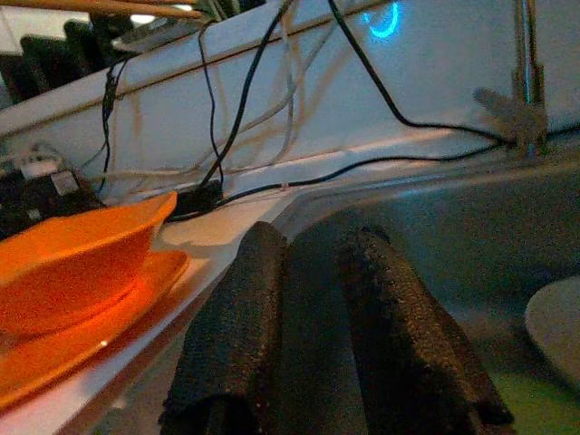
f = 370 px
In the actual world, pixel (380, 27) is how far from pixel (175, 186)?
14.9 in
Figure out whether pixel (175, 186) or pixel (371, 189) is nearer the camera.
Pixel (371, 189)
Which of these two is further from the camera: pixel (23, 274), pixel (565, 360)?
Pixel (565, 360)
